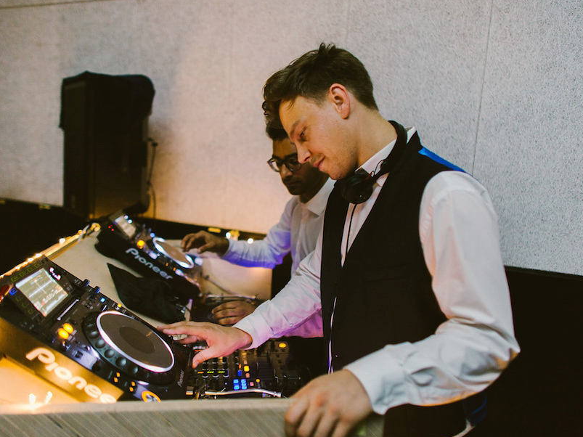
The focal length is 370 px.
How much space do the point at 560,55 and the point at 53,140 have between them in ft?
10.9

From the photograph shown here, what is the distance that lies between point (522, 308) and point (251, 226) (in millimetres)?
1579

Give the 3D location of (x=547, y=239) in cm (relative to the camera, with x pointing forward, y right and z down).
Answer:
(180, 126, 10)

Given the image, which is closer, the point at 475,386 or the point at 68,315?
the point at 475,386

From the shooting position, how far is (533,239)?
5.98 ft

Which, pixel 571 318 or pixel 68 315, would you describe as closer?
pixel 68 315

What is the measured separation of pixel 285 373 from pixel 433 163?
2.26 ft

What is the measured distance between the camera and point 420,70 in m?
1.94

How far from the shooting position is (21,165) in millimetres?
2987

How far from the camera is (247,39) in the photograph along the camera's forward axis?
226cm

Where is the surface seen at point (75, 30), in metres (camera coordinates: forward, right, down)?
(2.66, -1.57, -1.36)

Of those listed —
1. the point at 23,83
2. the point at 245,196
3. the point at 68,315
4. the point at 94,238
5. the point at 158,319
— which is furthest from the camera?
the point at 23,83

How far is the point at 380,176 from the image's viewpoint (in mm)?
1028

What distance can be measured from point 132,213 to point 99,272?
1180 mm

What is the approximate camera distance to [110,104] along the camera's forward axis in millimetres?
1956

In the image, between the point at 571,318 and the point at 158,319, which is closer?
the point at 158,319

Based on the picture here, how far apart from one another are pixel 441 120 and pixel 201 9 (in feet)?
5.33

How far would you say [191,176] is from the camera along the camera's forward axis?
8.27 ft

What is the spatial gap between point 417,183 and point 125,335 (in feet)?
2.60

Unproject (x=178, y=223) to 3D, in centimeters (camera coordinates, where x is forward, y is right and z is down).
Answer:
(260, -81, 3)

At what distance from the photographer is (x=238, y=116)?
234cm

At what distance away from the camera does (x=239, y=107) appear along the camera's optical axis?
2331 millimetres

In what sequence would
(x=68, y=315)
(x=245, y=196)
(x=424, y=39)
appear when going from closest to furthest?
(x=68, y=315) → (x=424, y=39) → (x=245, y=196)
